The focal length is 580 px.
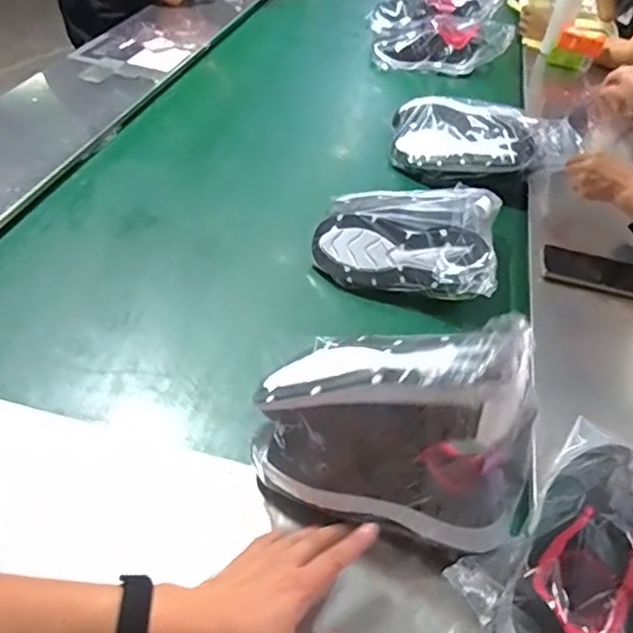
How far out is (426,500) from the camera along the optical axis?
509mm

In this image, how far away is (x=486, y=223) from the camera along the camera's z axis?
87.2 cm

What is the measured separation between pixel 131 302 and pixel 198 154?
43.5cm

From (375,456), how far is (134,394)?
319 mm

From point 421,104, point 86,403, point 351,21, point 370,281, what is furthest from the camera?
point 351,21

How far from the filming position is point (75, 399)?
26.67 inches

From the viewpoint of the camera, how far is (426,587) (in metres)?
0.526

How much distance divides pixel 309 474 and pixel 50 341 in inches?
15.97

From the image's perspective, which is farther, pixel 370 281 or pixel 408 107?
pixel 408 107

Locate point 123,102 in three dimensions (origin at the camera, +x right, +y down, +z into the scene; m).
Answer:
(-0.401, -0.440, 1.227)

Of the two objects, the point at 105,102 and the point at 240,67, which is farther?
the point at 240,67

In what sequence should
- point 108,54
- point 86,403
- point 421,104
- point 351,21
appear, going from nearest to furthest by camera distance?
point 86,403
point 421,104
point 108,54
point 351,21

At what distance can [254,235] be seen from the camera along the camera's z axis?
0.970m

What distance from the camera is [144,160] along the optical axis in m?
1.081

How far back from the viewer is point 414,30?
1.552 meters

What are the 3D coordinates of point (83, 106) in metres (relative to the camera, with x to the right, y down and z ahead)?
(-0.481, -0.428, 1.217)

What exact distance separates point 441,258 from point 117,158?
2.060ft

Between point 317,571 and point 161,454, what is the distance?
0.258 metres

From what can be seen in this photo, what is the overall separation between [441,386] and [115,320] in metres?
0.481

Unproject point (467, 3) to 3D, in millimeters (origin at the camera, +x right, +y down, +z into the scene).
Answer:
(437, -905, 1740)

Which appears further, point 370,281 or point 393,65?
point 393,65

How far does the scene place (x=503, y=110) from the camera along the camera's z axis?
116.0 centimetres

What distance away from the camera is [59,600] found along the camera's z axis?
1.260ft
